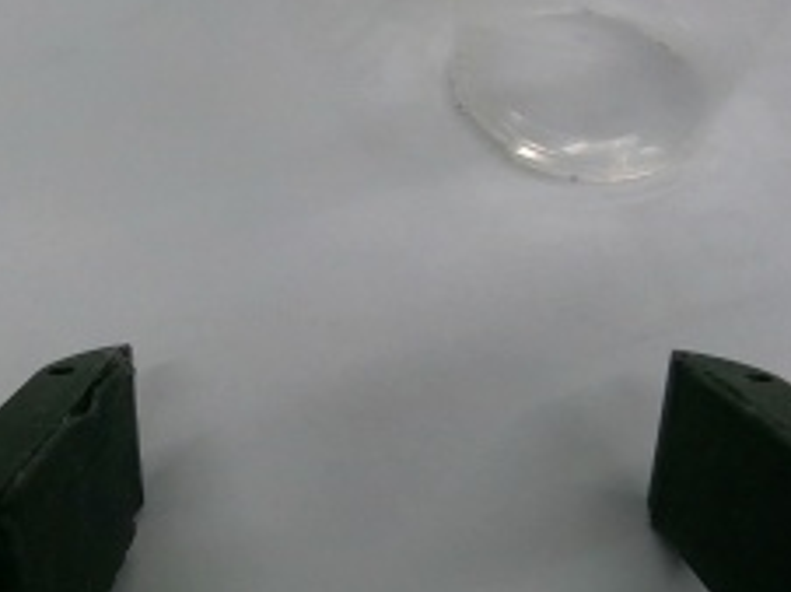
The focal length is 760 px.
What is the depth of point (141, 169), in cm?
13.6
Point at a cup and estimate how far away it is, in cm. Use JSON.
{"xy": [575, 99], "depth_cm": 14.5}
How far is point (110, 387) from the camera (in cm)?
8.4
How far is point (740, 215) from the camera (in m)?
0.131
